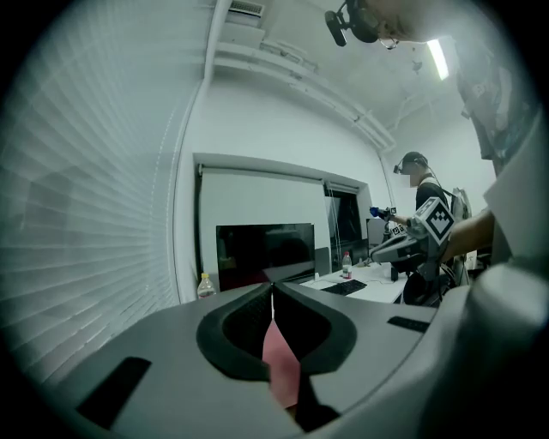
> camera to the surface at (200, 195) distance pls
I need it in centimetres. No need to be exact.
84 centimetres
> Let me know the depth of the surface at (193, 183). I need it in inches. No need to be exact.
33 inches
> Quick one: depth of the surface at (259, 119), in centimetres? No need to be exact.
95 centimetres
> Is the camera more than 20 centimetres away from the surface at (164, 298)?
Yes
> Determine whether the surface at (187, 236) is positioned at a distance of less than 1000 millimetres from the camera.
Yes
